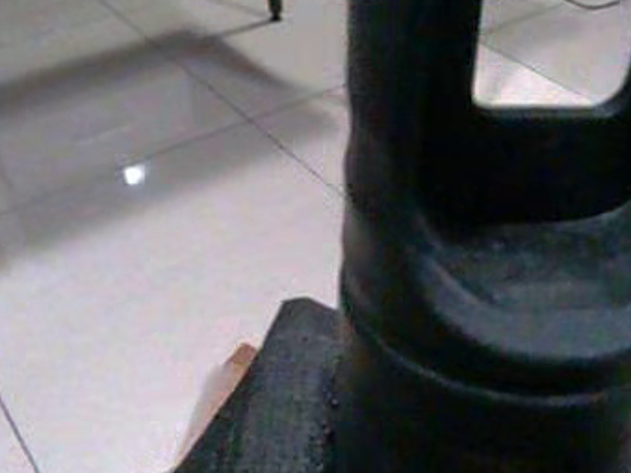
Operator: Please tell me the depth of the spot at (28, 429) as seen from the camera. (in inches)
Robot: 33.5
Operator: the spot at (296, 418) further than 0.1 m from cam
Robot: no
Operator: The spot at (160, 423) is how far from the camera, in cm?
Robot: 84.4
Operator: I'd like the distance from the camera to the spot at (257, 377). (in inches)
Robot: 2.8
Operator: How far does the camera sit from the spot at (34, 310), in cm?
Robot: 98.4
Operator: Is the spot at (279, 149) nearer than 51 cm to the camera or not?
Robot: no
